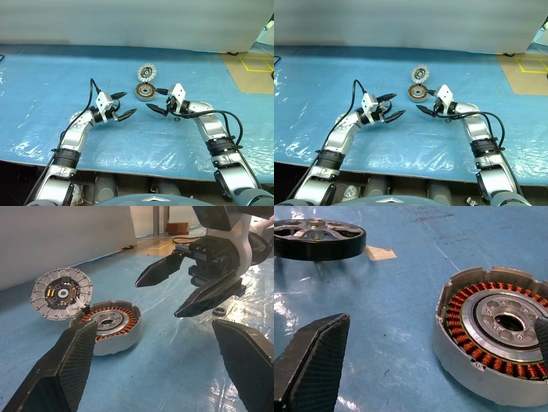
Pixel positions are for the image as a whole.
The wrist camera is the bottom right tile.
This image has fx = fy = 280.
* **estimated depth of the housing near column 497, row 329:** 0.152 meters
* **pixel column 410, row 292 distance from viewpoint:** 0.212 meters
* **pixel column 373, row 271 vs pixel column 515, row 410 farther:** Pixel column 373, row 271
